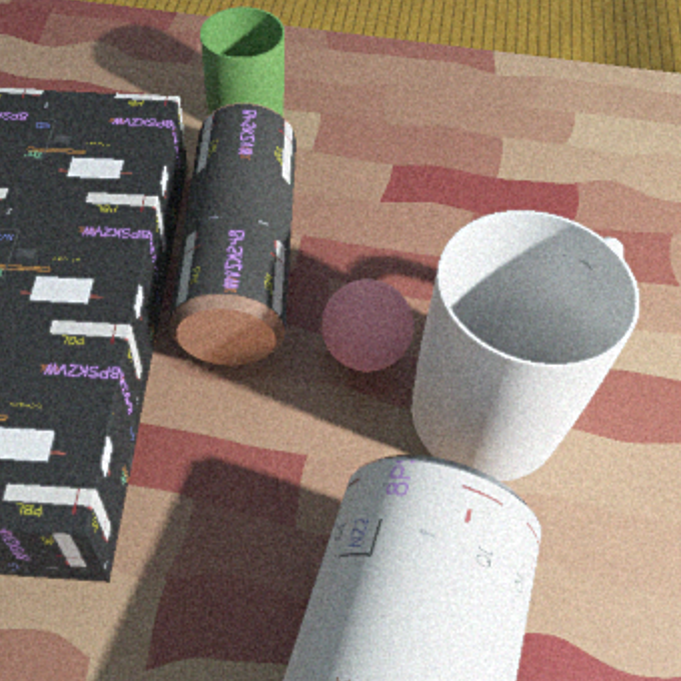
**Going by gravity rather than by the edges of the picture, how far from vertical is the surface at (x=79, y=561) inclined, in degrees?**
0

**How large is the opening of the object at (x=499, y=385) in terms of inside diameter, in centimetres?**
7

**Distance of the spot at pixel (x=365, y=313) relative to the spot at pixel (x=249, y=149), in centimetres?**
11

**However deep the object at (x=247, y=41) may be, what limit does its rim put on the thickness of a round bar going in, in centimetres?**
4

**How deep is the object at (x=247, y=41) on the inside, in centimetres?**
5

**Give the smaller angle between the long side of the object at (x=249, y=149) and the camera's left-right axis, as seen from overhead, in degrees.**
89

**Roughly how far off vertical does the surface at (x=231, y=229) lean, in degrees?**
89

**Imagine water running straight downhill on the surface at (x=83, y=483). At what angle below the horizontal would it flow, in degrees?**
1

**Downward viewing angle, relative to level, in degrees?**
55

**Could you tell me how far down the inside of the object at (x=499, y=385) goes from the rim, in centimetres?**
9

